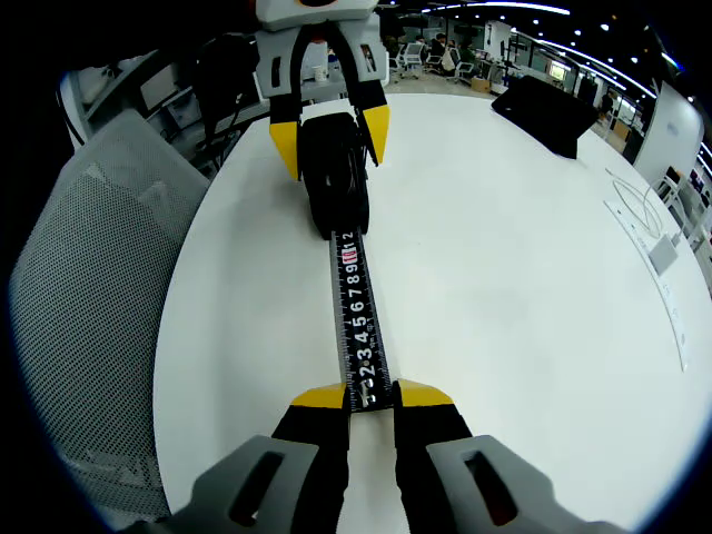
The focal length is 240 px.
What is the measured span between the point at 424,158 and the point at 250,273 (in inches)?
8.99

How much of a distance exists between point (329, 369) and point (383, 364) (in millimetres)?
35

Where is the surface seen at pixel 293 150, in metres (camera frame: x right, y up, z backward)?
(-0.053, 0.091, -0.152)

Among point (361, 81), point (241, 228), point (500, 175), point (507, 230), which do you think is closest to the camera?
point (361, 81)

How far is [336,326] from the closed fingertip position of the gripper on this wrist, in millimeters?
42

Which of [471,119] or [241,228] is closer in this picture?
[241,228]

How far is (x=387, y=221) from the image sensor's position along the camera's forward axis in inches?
7.72

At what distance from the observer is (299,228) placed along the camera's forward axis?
0.656 ft

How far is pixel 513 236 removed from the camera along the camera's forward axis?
0.589ft

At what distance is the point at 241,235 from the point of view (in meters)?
0.20

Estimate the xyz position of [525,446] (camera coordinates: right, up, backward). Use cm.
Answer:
(10.0, -10.7, -9.0)

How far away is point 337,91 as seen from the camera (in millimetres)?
763

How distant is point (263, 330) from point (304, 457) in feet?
0.36

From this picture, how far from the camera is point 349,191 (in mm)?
155

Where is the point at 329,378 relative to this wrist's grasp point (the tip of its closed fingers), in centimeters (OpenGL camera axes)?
(-2.5, -0.1, -0.4)

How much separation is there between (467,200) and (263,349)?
8.56 inches

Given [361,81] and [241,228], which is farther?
[241,228]

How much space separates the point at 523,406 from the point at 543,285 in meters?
0.10

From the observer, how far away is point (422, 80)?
3.29m

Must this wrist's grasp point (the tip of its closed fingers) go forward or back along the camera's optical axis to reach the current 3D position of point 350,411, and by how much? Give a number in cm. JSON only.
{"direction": "back", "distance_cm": 2.1}

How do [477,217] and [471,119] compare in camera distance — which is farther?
[471,119]

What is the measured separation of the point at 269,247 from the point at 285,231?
20 mm

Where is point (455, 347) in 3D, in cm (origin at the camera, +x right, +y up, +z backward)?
(5.6, -4.6, -13.4)

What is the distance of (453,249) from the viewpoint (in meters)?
0.18

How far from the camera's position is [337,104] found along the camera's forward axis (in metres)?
0.42

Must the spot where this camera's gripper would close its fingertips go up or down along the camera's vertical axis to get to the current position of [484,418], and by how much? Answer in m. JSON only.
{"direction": "down", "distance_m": 0.024}

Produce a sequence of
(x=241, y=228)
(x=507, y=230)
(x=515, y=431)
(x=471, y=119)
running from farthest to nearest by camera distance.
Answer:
1. (x=471, y=119)
2. (x=241, y=228)
3. (x=507, y=230)
4. (x=515, y=431)
